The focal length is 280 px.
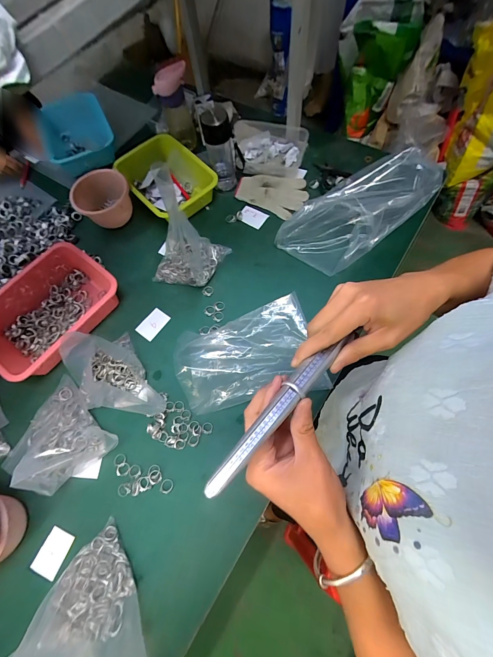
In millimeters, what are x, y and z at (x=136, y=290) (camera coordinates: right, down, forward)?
(-287, -95, 745)

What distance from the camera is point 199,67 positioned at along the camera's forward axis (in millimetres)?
910

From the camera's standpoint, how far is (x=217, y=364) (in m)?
0.611

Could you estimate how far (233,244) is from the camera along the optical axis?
2.548 ft

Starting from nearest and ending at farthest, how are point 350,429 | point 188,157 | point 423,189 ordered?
1. point 350,429
2. point 423,189
3. point 188,157

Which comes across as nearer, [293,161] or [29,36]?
[29,36]

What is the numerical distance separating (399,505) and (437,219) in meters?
1.870

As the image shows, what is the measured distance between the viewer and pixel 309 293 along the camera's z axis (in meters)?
0.680

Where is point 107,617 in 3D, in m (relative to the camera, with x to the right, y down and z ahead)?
(-0.236, 0.494, 0.447)

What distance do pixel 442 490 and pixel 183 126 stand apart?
109.1 cm

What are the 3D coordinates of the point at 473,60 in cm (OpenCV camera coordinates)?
(92.7, -108.3, 119.7)

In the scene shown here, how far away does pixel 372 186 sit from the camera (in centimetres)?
67.2

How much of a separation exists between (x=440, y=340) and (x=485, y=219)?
190.5 centimetres

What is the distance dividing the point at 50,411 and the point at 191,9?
1.084 m

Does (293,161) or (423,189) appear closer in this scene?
(423,189)

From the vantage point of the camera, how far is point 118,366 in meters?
0.620

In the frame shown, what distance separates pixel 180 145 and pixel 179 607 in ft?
3.582

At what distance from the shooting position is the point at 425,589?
0.145 meters

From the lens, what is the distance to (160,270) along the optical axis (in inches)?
28.52

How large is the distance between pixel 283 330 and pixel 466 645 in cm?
50.9

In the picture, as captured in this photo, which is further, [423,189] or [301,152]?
[301,152]

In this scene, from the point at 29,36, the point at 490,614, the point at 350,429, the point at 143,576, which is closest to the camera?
the point at 490,614

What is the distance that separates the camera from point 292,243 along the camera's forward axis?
72.9 cm
